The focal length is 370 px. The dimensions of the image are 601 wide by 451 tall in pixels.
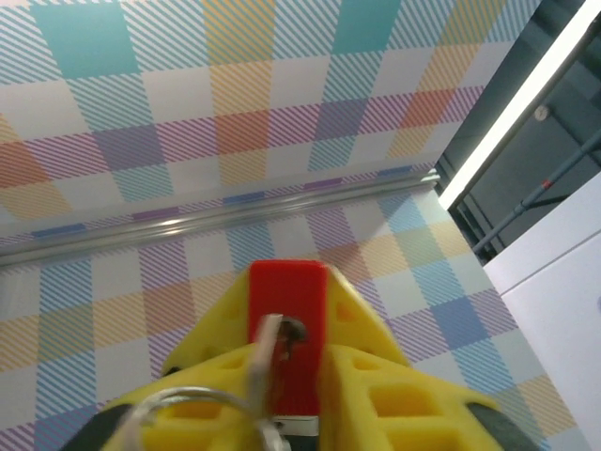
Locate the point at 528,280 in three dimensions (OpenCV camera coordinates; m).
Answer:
(1.218, 0.281, 1.910)

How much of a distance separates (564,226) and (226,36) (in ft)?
5.95

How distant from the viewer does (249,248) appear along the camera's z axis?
0.76 metres

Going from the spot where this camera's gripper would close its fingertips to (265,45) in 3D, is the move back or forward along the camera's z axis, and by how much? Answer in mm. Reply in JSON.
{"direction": "forward", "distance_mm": 398}

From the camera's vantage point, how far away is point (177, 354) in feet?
0.36

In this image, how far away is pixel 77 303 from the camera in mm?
669

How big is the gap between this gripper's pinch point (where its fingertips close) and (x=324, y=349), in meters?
0.01

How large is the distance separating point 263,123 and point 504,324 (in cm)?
59.8

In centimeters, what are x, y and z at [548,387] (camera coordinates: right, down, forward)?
(45.8, 29.0, 65.8)

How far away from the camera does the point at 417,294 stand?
741 mm

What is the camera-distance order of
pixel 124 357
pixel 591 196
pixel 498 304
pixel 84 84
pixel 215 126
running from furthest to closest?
pixel 591 196
pixel 498 304
pixel 124 357
pixel 215 126
pixel 84 84

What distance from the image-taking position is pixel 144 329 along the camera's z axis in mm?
658

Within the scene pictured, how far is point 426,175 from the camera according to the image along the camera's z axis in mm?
881

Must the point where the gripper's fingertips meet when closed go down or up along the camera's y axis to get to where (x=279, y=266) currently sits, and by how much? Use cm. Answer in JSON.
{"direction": "up", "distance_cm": 2.4}

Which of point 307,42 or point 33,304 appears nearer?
point 307,42

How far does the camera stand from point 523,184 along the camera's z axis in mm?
2677

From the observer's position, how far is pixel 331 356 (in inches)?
3.47

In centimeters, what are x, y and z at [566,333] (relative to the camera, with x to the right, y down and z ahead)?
(129.6, 50.7, 174.0)

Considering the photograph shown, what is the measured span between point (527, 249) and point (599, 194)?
47.2cm

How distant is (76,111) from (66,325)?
38.1 centimetres

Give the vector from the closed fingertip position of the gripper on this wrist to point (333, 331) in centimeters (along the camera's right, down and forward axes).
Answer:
(1.1, -0.4, 1.8)

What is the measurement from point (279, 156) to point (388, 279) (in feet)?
1.09

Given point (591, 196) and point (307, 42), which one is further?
point (591, 196)

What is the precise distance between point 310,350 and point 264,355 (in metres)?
0.02

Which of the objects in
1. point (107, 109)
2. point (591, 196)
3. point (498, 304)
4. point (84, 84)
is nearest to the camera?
point (84, 84)

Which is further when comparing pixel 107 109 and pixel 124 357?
pixel 124 357

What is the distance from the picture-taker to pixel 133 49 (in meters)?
0.44
